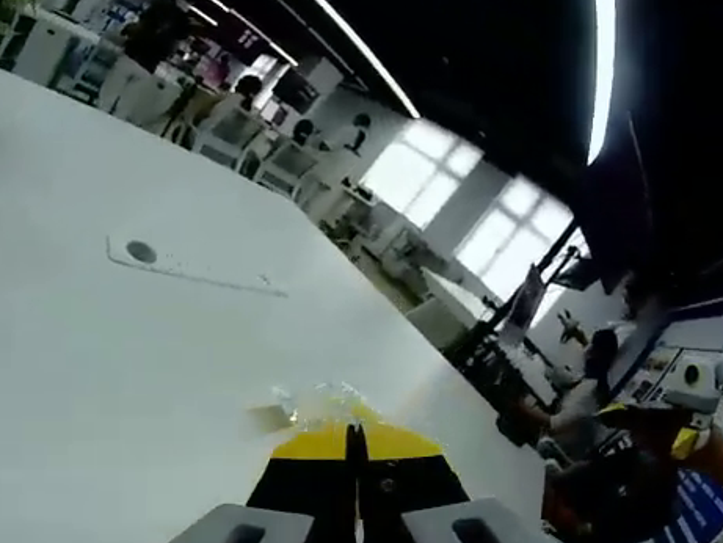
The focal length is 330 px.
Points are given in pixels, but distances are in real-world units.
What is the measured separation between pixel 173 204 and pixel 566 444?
1894 millimetres

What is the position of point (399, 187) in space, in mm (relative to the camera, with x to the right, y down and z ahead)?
(661, -1466, 5664)

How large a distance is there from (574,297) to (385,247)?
3083mm

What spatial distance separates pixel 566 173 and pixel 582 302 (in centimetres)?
183.7

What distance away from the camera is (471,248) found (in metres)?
4.959

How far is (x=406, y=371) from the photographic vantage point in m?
0.604

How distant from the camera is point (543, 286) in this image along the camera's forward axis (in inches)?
40.63

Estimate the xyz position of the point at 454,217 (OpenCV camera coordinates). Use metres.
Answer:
(1.492, -0.869, 5.164)

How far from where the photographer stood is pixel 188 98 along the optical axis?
275.4cm

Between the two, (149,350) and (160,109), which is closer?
(149,350)

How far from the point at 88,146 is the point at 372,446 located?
0.662 metres

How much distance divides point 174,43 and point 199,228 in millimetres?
2423

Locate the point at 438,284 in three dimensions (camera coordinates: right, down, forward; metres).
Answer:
(0.535, 0.093, 2.272)

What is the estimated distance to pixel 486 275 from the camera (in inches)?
188.23

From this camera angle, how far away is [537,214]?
179.39 inches

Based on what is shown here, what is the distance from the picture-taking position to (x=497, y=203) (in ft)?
15.999

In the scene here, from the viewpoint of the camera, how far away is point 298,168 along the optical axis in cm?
310.8

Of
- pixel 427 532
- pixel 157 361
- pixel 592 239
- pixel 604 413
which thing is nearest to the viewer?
pixel 427 532

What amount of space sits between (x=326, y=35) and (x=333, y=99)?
1.861 m

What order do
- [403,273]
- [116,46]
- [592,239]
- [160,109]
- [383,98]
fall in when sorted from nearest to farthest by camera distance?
[592,239] < [116,46] < [160,109] < [403,273] < [383,98]

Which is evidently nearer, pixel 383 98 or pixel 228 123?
pixel 228 123

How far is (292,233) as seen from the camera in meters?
0.868
